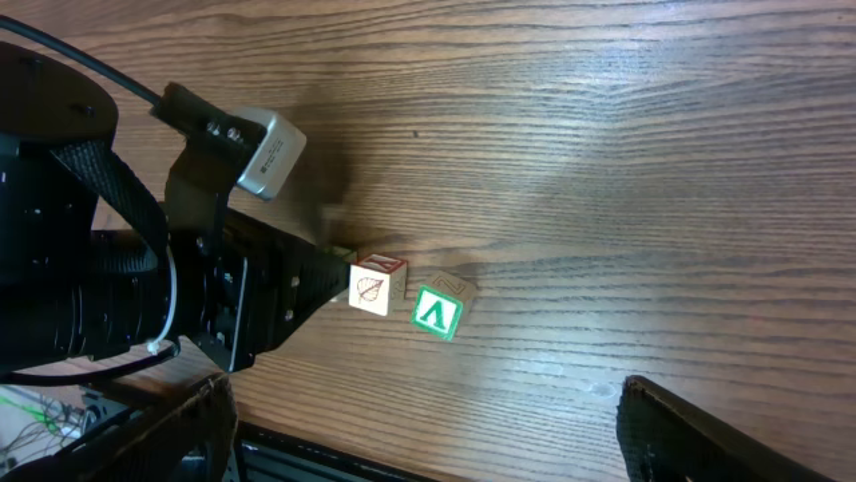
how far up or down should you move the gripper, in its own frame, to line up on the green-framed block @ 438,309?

Down 82mm

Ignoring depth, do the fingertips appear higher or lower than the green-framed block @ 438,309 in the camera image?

Lower

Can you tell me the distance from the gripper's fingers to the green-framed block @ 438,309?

Approx. 178mm

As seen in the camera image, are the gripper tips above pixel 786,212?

No

